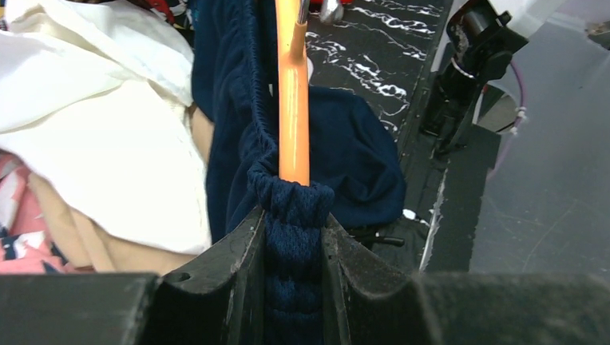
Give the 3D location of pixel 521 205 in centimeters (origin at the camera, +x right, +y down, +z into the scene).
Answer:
(28.9, 4.4, 46.2)

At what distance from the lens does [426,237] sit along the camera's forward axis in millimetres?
432

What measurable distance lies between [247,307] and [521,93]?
0.61 metres

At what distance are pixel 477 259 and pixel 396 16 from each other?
0.43 meters

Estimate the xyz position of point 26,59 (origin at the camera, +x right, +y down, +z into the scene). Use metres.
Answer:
(-0.326, -0.132, 0.392)

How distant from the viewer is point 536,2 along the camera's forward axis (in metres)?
0.38

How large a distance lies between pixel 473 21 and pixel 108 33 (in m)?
0.46

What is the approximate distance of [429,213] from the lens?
448 mm

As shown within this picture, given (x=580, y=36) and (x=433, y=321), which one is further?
(x=580, y=36)

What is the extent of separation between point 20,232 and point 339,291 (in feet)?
1.49

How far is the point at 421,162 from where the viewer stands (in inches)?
18.99

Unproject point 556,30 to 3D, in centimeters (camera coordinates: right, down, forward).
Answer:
(46.1, -26.0, 63.3)

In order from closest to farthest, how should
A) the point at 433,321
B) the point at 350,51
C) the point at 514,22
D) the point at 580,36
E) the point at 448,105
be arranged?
the point at 433,321, the point at 514,22, the point at 448,105, the point at 350,51, the point at 580,36

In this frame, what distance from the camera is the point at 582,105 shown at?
1.812ft

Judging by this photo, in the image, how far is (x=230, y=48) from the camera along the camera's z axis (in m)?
0.20

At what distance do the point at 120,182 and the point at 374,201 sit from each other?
0.958ft

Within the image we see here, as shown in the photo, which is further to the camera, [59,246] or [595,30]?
[595,30]

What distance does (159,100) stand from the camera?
421 mm

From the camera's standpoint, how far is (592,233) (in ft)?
1.48

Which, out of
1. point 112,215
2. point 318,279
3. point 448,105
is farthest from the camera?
point 448,105

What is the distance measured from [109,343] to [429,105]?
21.24 inches

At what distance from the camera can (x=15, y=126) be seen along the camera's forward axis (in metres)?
0.38

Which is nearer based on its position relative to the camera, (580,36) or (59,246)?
(59,246)
